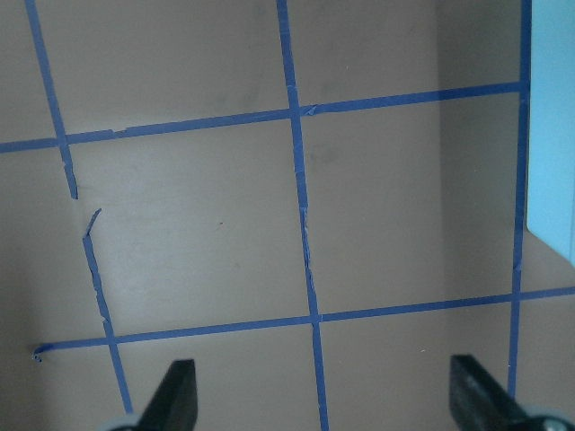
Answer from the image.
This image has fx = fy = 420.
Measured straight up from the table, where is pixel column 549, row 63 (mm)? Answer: 35
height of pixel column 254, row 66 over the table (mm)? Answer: 0
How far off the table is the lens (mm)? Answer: 448
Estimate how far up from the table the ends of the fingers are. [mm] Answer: 310
